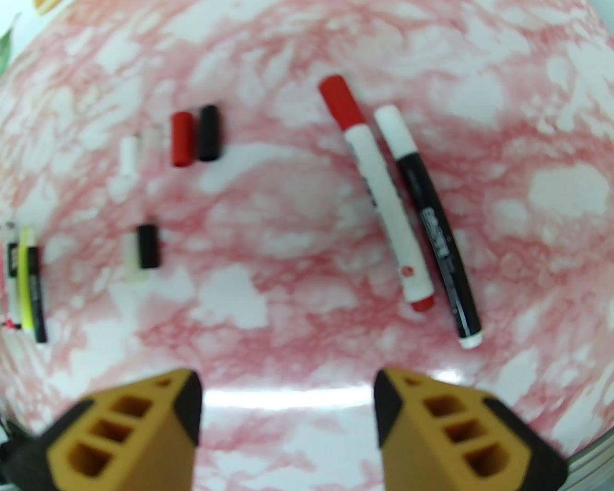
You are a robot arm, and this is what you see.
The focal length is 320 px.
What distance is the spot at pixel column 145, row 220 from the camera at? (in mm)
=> Roughly 219 mm from the viewpoint.
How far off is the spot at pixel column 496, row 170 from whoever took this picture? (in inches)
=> It's 6.2 in away.
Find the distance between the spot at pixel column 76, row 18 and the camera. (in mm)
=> Somewhere near 301 mm.
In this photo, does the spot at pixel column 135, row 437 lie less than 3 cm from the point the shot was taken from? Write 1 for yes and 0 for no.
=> 0
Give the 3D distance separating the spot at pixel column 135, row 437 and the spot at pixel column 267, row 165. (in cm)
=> Best guess: 16.9 cm.
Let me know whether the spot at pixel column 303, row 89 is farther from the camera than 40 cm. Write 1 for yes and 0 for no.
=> 0
